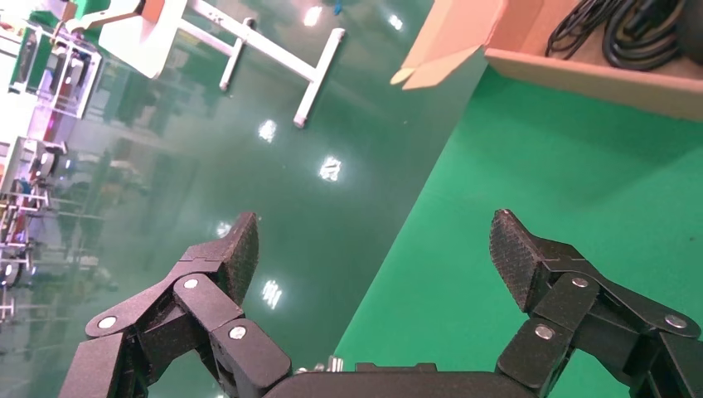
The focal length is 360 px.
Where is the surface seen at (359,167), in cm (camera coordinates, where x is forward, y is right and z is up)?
(140.4, 2.7, 14.1)

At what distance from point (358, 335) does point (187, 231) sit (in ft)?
6.224

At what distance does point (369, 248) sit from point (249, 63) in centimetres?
137.2

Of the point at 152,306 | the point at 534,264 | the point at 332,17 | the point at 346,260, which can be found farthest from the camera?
the point at 332,17

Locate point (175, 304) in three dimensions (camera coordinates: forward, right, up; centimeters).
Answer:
(10.4, -5.1, -2.9)

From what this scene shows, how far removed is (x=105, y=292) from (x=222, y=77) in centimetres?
171.4

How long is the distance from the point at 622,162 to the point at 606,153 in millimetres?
13

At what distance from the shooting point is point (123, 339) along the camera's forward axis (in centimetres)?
8.5

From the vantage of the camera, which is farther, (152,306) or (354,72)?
(354,72)

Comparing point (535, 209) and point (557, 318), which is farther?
point (535, 209)

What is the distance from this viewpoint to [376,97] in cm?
141.4

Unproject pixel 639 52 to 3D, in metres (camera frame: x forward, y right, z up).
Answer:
(0.269, 0.216, 0.114)

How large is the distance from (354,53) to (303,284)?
0.992 m

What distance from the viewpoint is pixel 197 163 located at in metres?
2.167

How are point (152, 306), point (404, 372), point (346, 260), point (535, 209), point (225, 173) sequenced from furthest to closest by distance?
point (225, 173)
point (346, 260)
point (535, 209)
point (152, 306)
point (404, 372)

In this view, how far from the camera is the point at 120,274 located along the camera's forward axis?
2.434m

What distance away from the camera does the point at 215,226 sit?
1960mm

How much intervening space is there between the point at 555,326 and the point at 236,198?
1940 mm

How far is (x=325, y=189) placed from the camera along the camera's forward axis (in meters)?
1.493

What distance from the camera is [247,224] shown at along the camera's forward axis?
14.3 centimetres

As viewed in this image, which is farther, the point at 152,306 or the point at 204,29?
the point at 204,29

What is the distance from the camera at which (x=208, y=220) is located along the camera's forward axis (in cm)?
200.6

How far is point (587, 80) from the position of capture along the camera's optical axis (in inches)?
10.36
